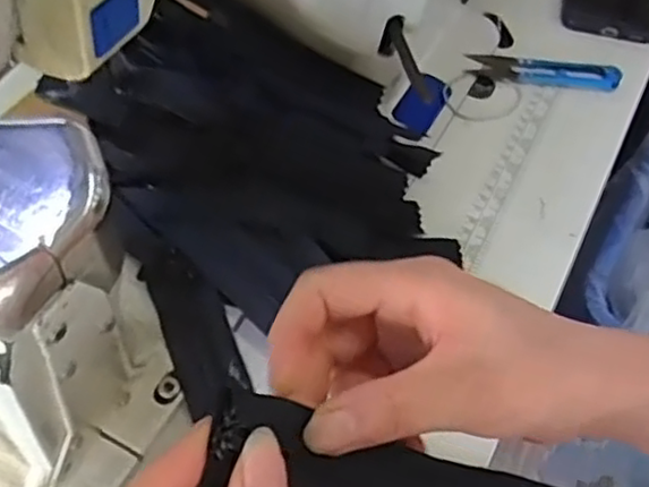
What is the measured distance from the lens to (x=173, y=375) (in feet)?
1.285

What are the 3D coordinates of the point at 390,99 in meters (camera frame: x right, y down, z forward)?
(0.047, -0.102, 0.515)

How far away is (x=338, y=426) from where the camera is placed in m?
0.249

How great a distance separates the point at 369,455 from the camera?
0.842 feet

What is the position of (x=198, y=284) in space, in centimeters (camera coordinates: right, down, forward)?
(-6.6, 2.2, 40.9)

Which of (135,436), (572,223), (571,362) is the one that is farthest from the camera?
(572,223)

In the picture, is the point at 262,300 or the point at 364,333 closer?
the point at 364,333

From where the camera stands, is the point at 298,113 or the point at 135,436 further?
the point at 298,113

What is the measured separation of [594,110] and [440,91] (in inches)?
4.64

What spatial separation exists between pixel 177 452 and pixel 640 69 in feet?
1.613

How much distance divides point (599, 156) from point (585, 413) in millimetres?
291

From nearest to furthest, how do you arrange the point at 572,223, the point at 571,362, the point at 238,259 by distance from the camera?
the point at 571,362 < the point at 238,259 < the point at 572,223

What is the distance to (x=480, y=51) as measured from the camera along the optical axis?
1.842 ft

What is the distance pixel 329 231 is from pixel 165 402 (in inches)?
4.98

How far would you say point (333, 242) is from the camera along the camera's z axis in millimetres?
430

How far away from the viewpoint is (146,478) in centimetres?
21.8

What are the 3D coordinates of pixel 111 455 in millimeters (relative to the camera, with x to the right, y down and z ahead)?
(-99, 100, 371)

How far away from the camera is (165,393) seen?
1.272 ft

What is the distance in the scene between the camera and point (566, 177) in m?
0.495

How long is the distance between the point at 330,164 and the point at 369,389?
213 mm

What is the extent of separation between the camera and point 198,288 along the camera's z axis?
1.341ft

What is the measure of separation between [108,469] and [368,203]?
0.665 feet

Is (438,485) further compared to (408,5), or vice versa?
(408,5)
